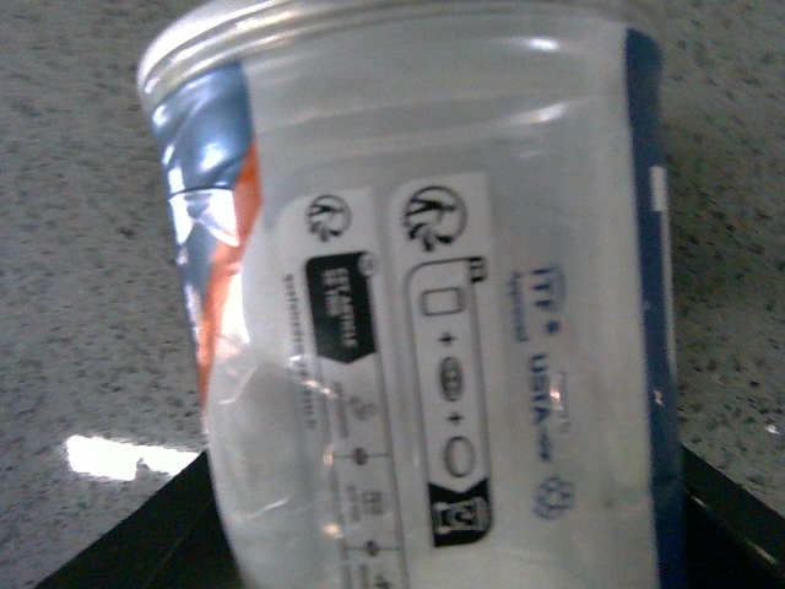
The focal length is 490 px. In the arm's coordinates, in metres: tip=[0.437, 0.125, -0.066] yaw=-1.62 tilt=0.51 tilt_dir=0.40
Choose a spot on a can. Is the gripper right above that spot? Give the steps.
Can: at (418, 195)
Going straight down, the gripper lands at: (431, 410)
Error right in the image ≈ 0.004 m
Error up in the image ≈ 0.038 m
Image right, in the arm's axes = (cos(yaw), sin(yaw)) = (cos(-1.62), sin(-1.62)) = (-0.049, -0.999)
Image up, in the arm's axes = (-sin(yaw), cos(yaw)) = (0.999, -0.049)
Move = error right × image right + error up × image up = 0.004 × (-0.049, -0.999) + 0.038 × (0.999, -0.049) = (0.038, -0.006) m
Goal = tip + move = (0.437, 0.125) + (0.038, -0.006) = (0.475, 0.119) m
Distance to move = √(0.038² + (-0.006)²) = 0.038 m
Lined up (within 0.02 m)? 0.038 ≥ 0.02, so no
